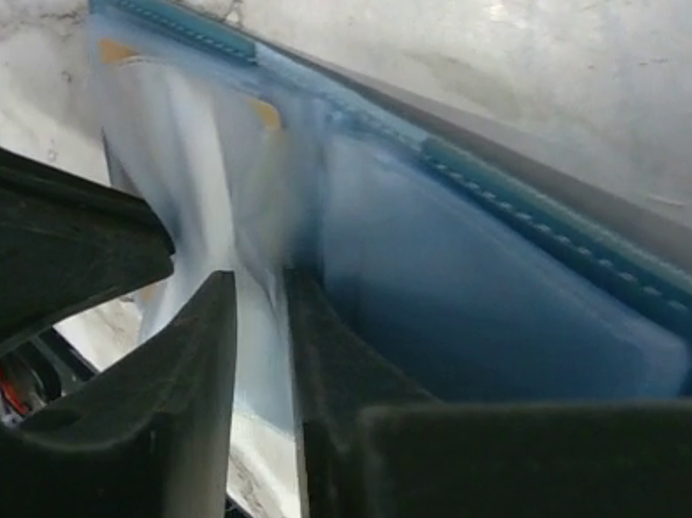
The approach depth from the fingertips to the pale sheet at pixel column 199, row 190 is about 2.1 cm.
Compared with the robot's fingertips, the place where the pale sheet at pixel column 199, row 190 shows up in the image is higher.
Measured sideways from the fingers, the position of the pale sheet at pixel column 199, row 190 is 1.5 cm left.
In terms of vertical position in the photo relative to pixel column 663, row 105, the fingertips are further down.
